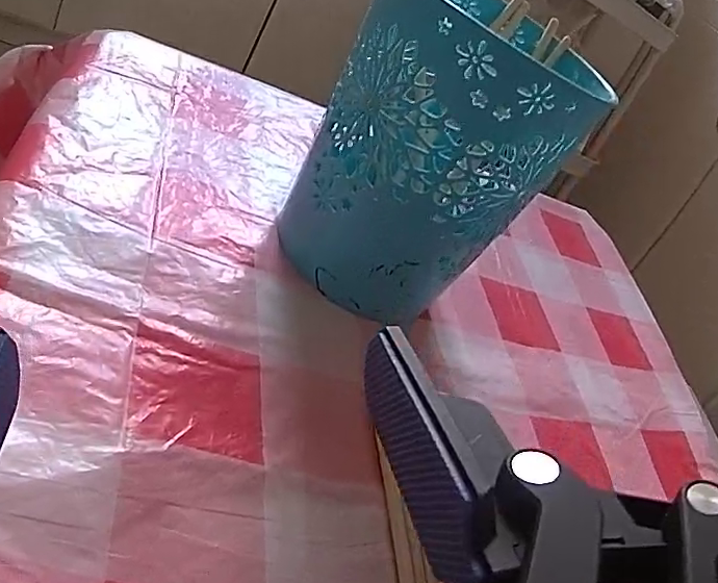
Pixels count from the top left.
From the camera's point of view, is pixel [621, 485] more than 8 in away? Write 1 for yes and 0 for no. 1
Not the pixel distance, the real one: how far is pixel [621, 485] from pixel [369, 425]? 7.0 in
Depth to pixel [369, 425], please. 11.3 in
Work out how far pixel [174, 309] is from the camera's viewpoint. 10.6 in
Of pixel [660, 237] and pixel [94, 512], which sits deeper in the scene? pixel [660, 237]
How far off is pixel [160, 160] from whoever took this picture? 13.2 in
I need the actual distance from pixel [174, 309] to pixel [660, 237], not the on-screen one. 42.1 in
